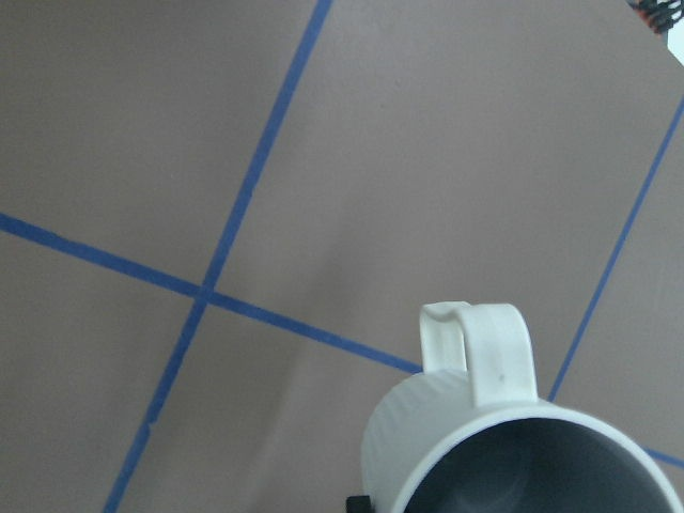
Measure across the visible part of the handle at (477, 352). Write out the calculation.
Physical size ≈ 2.9 cm
Edges: (473, 306), (482, 406)
Size in pixels = √((482 - 473)² + (406 - 306)²) = 100 px
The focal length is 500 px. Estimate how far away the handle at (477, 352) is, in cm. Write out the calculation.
Distance = focal length × physical size / size in pixels = 500 × 2.9 / 100 = 14.5 cm
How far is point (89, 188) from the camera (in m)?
0.318
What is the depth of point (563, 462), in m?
0.183
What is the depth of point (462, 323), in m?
0.150
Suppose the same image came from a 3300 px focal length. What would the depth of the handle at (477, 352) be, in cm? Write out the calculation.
Distance = focal length × physical size / size in pixels = 3300 × 2.9 / 100 = 95.7 cm
